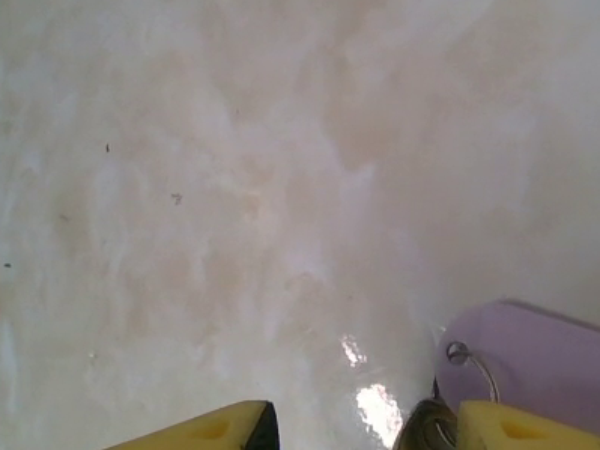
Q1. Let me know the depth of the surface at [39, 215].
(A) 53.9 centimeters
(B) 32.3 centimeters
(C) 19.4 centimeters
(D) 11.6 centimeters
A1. (C)

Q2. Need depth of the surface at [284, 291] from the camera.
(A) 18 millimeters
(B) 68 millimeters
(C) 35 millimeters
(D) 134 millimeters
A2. (D)

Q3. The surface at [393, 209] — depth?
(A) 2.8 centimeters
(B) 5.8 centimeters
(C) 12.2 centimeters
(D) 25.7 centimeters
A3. (C)

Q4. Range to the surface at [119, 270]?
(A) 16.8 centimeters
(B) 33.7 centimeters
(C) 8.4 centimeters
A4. (A)

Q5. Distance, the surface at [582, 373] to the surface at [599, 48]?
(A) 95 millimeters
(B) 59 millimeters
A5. (B)

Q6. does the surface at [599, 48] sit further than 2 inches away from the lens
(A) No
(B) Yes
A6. (B)

